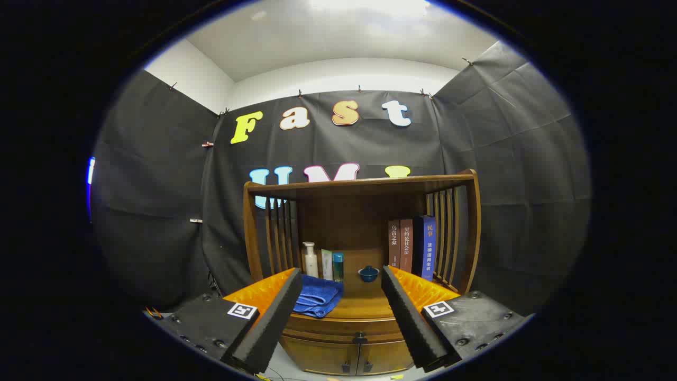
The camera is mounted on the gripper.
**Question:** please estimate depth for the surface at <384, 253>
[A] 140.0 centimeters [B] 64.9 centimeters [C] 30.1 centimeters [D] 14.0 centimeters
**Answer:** B

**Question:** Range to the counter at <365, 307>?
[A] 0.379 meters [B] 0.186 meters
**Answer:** A

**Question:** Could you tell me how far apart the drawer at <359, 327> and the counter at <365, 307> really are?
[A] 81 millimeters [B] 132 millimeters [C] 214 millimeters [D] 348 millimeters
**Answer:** A

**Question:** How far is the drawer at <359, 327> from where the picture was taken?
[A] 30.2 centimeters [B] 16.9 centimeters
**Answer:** A

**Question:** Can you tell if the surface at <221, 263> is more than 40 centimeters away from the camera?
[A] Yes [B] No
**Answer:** A

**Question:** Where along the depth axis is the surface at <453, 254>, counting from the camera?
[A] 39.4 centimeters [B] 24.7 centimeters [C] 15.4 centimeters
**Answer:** A

